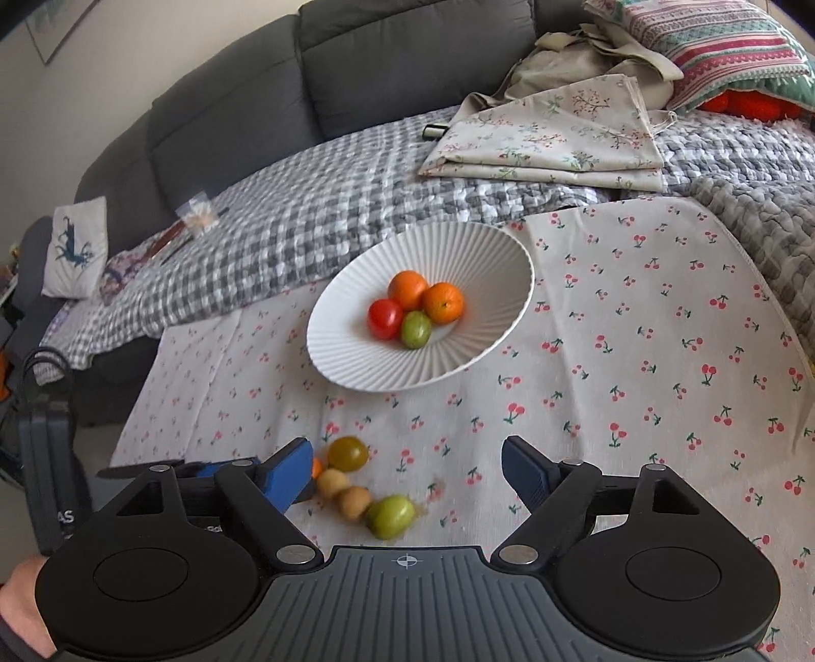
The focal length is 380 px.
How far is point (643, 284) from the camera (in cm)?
28.8
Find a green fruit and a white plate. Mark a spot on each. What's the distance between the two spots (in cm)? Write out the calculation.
Green fruit: pixel (417, 327), depth ≈ 32.9 cm
White plate: pixel (479, 258), depth ≈ 35.9 cm
Offset in the image plane ≈ 9.4 cm
Depth offset = 35.9 - 32.9 = 3.0 cm
Distance = √(offset in the image plane² + depth offset²) = √(9.4² + 3.0²) = 9.9 cm
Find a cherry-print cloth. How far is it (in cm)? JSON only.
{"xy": [652, 346], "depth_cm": 25.3}
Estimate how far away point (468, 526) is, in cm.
22.6
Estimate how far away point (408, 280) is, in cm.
35.1
